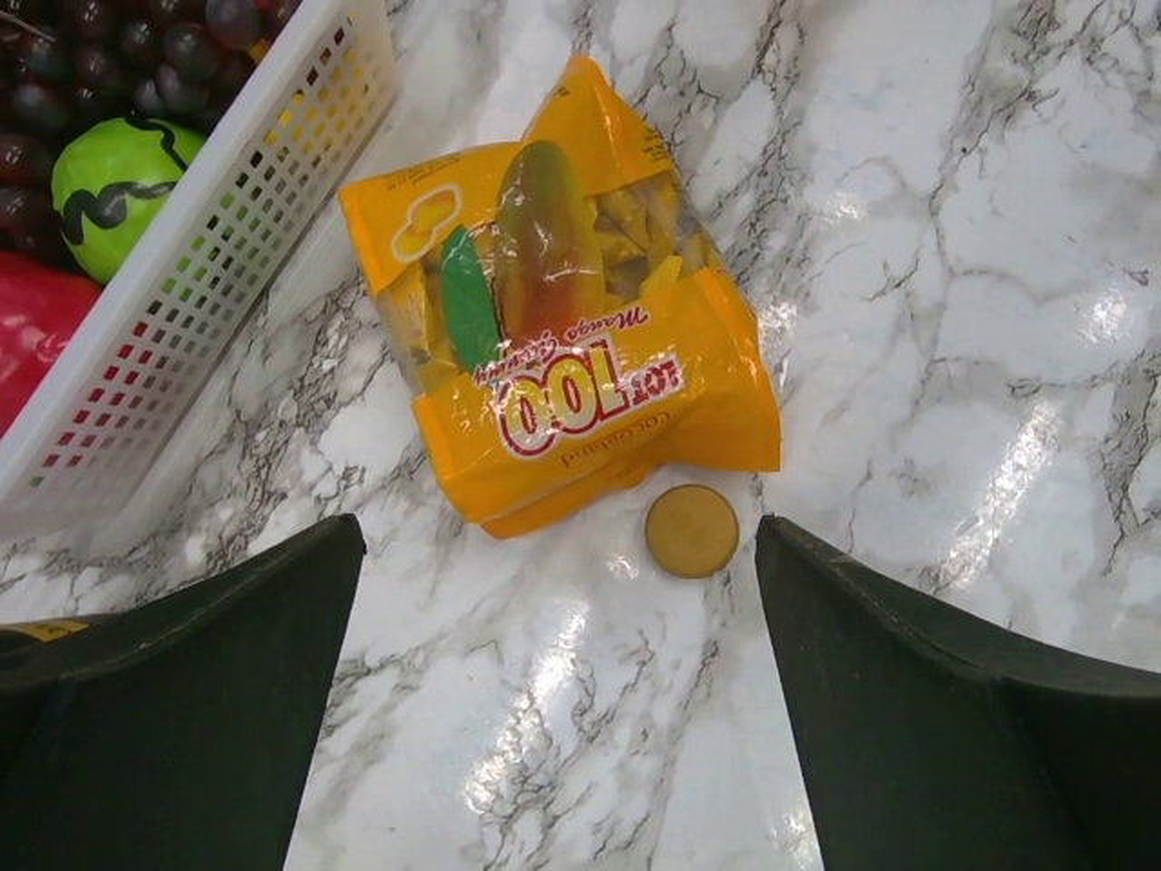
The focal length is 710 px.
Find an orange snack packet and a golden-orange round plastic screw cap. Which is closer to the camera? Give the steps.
Orange snack packet: pixel (574, 331), depth ≈ 25.9 cm
Golden-orange round plastic screw cap: pixel (692, 521), depth ≈ 30.1 cm
Compare the depths: 25.9 < 30.1
Closer to the camera: orange snack packet
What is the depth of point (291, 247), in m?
0.37
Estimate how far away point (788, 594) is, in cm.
12.9
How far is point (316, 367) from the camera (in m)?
0.35
